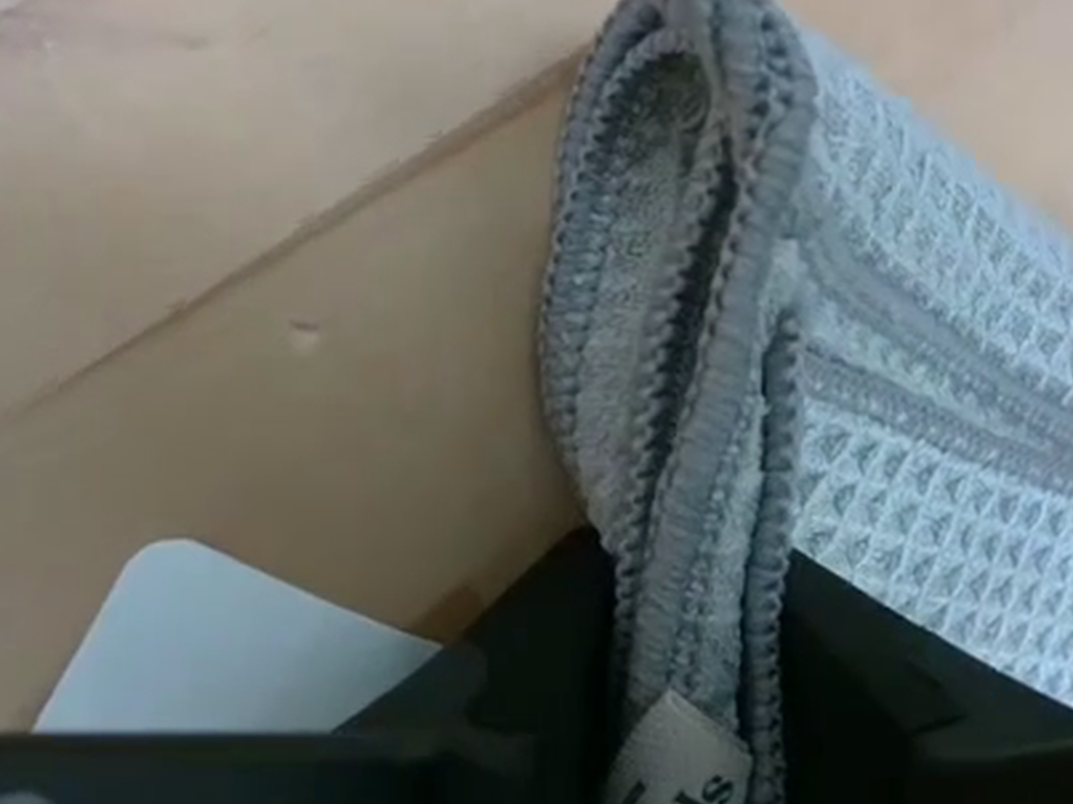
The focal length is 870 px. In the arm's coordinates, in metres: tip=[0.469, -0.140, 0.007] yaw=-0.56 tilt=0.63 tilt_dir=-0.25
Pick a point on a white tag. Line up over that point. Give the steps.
White tag: pixel (672, 802)
Where the gripper would land: (636, 555)
Error right in the picture: about -0.019 m (measured in the arm's xy plane; from this camera angle, the point appears right of the landing spot)
Error up in the picture: about -0.013 m
Picture right, in the arm's axes = (cos(yaw), sin(yaw)) = (cos(-0.56), sin(-0.56)) = (0.847, -0.531)
Picture up, in the arm's axes = (-sin(yaw), cos(yaw)) = (0.531, 0.847)
Move = error right * picture right + error up * picture up = -0.019 * (0.847, -0.531) + (-0.013) * (0.531, 0.847) = (-0.023, -0.001) m
New position = tip + move = (0.469, -0.140) + (-0.023, -0.001) = (0.446, -0.141) m
Length of the move = sqrt((-0.023)^2 + (-0.001)^2) = 0.023 m
Lined up before moving (within 0.02 m)? 0.023 >= 0.02, so no
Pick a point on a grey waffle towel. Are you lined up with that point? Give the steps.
Grey waffle towel: pixel (863, 382)
Where the gripper would land: (636, 555)
Error right in the picture: about 0.027 m
Error up in the picture: about 0.021 m
Picture right, in the arm's axes = (cos(yaw), sin(yaw)) = (cos(-0.56), sin(-0.56)) = (0.847, -0.531)
Picture up, in the arm's axes = (-sin(yaw), cos(yaw)) = (0.531, 0.847)
Move = error right * picture right + error up * picture up = 0.027 * (0.847, -0.531) + 0.021 * (0.531, 0.847) = (0.034, 0.003) m
New position = tip + move = (0.469, -0.140) + (0.034, 0.003) = (0.503, -0.137) m
Length of the move = sqrt(0.034^2 + 0.003^2) = 0.034 m
Lined up (within 0.02 m)? 0.034 >= 0.02, so no
